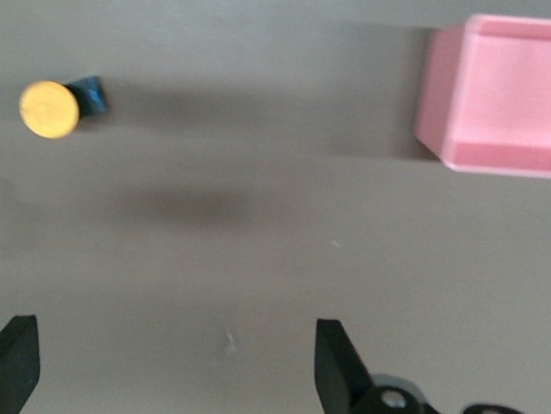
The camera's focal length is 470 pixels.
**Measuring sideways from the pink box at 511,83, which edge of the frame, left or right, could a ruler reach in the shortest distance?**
right

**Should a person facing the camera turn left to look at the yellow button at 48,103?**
no

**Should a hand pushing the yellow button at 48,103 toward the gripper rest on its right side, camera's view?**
no

